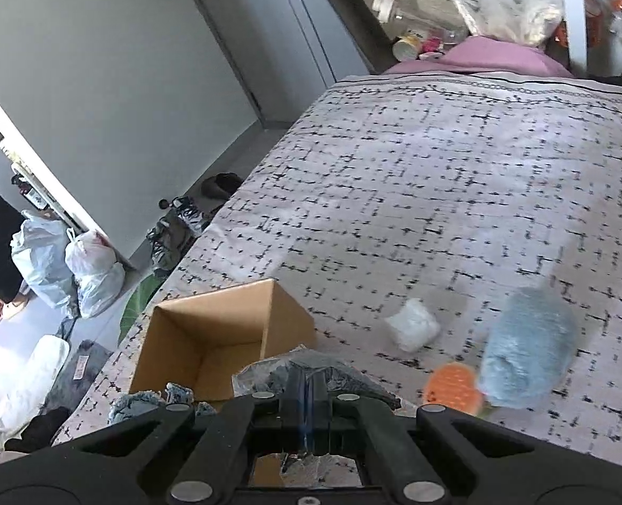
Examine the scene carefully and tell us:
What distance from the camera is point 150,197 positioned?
1460mm

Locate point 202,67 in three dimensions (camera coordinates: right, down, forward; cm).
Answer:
(-45.6, -79.6, 151.4)

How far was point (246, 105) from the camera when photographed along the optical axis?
1739 millimetres

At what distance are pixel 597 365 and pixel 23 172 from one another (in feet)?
5.782

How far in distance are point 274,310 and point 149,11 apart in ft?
4.862

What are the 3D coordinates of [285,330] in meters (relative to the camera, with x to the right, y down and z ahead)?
(-0.022, 0.066, 0.335)

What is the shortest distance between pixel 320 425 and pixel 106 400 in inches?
18.51

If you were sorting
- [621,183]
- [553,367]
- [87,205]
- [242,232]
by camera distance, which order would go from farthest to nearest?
[87,205], [242,232], [621,183], [553,367]

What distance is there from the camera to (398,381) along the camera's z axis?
329 mm

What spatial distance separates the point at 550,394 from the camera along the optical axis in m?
0.260

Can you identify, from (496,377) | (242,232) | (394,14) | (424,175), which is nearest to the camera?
(496,377)

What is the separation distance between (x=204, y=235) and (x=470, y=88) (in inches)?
19.70

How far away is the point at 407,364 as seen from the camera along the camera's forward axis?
337 mm

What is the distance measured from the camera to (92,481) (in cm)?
5.0

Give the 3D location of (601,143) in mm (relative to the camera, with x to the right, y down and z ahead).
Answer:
(384, -154, 407)

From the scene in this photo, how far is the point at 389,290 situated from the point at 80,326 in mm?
1418

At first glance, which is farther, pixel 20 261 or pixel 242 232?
pixel 20 261

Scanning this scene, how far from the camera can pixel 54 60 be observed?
101.8 cm

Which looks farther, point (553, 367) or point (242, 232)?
point (242, 232)

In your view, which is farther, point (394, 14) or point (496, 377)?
point (394, 14)

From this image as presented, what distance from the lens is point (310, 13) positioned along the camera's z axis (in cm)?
123.3

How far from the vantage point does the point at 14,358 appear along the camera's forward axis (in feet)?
4.749

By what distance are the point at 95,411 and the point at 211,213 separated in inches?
42.24
